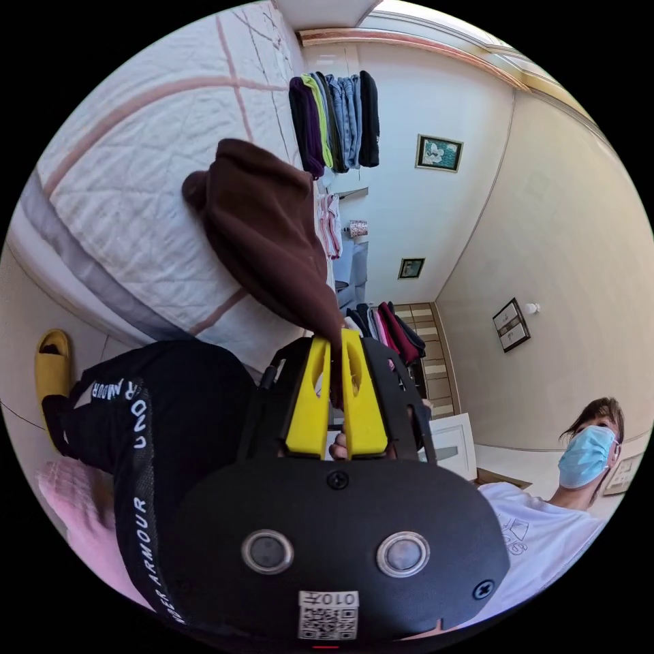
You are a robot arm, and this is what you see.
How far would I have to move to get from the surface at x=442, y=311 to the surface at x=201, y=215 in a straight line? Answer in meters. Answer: Roughly 5.41 m.
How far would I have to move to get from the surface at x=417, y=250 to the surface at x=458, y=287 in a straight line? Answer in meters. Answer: Roughly 1.33 m.
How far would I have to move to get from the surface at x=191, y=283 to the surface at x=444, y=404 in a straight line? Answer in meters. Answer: Roughly 5.23 m.
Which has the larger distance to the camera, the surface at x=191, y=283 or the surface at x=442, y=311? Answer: The surface at x=442, y=311.
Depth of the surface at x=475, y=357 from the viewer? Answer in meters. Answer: Roughly 3.24 m.
